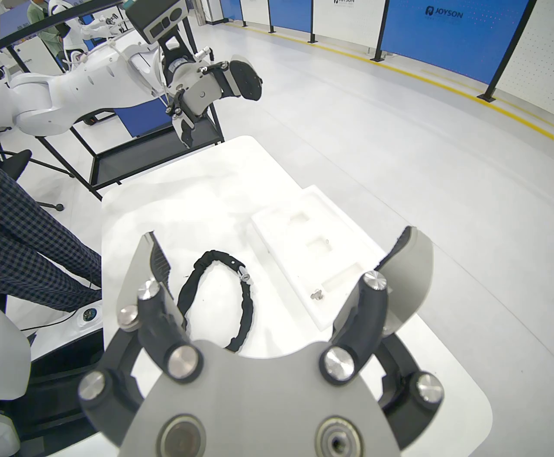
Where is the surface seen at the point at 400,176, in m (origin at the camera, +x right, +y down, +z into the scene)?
(0.933, -0.306, 1.418)

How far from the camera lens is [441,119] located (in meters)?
1.722

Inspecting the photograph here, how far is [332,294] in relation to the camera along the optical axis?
40.4 cm

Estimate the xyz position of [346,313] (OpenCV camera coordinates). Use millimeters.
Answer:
(29, 35, 76)

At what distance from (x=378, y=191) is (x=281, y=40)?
3.530 m

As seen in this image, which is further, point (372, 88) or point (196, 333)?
point (372, 88)

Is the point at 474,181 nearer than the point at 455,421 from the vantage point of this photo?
No

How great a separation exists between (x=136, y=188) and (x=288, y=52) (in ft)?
11.260

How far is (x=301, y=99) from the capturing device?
7.047 feet

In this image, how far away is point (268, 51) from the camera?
3.096 m

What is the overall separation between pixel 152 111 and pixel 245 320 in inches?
76.36

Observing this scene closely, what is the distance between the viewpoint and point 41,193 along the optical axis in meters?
1.435

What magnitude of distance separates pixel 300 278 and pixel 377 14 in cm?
328.1

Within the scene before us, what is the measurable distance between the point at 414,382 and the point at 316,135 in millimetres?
1921

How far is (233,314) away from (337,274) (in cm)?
23.4

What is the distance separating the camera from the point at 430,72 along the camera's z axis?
2127 millimetres

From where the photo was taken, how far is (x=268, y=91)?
2.322m

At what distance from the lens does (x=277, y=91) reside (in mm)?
2300

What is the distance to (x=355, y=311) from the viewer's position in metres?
0.071

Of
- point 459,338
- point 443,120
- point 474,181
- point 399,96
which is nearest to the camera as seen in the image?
point 459,338

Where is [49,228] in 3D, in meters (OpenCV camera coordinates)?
(-0.743, 0.028, 0.670)

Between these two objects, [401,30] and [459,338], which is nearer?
[459,338]

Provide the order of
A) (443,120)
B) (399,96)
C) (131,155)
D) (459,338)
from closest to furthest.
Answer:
1. (459,338)
2. (131,155)
3. (443,120)
4. (399,96)
